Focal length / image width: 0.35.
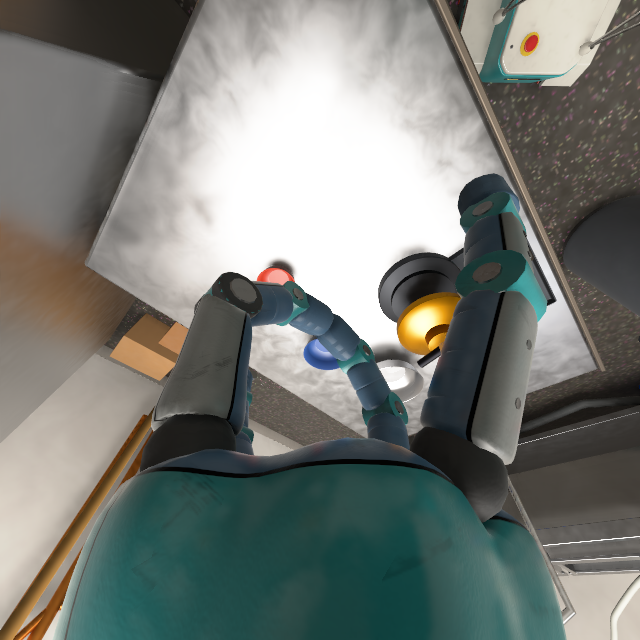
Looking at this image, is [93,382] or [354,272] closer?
[354,272]

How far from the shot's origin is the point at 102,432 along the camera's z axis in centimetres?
167.3

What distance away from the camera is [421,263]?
522 millimetres

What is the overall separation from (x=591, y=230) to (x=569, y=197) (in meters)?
0.183

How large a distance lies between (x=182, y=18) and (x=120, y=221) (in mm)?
782

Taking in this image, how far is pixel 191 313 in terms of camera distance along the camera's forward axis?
670 millimetres

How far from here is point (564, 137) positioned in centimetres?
102.3

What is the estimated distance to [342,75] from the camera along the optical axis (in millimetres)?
370

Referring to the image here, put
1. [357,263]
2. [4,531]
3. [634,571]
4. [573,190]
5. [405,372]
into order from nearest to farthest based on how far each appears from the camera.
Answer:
1. [357,263]
2. [405,372]
3. [573,190]
4. [4,531]
5. [634,571]

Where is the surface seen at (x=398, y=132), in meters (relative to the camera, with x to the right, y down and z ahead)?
(0.130, -0.311, 0.409)

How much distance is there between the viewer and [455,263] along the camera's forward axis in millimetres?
541

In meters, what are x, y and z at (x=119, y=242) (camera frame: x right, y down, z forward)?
(-0.449, -0.174, 0.553)

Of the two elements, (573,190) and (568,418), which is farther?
(568,418)

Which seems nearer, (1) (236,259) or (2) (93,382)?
(1) (236,259)

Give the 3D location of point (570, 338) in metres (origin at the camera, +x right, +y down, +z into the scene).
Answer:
(0.672, 0.050, 0.661)

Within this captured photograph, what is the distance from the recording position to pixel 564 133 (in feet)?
3.330

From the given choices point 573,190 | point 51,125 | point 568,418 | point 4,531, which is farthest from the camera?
point 568,418

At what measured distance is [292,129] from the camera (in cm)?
41.3

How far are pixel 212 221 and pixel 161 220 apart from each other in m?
0.109

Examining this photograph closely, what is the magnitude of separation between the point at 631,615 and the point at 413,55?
331.8 centimetres

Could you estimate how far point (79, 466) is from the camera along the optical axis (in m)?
1.515

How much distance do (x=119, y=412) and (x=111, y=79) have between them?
6.972 ft

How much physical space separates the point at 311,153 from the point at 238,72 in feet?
0.488
